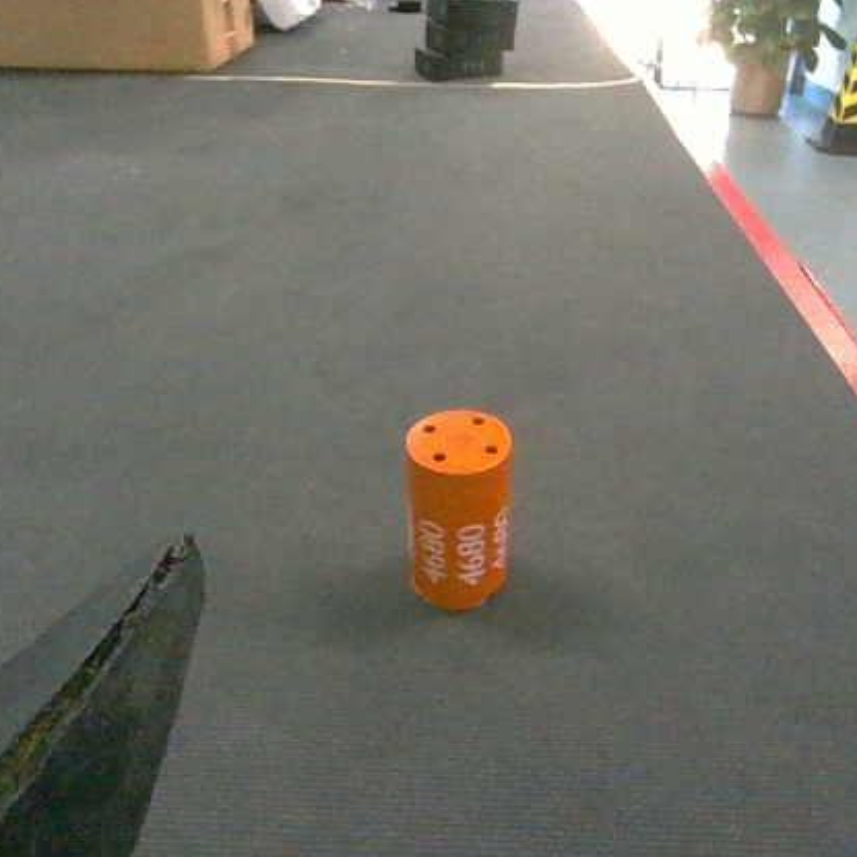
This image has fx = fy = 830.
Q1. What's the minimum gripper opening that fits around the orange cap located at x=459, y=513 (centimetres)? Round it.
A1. 4 centimetres

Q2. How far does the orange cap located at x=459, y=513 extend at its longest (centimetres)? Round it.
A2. 9 centimetres

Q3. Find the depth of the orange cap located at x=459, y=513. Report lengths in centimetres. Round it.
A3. 34 centimetres

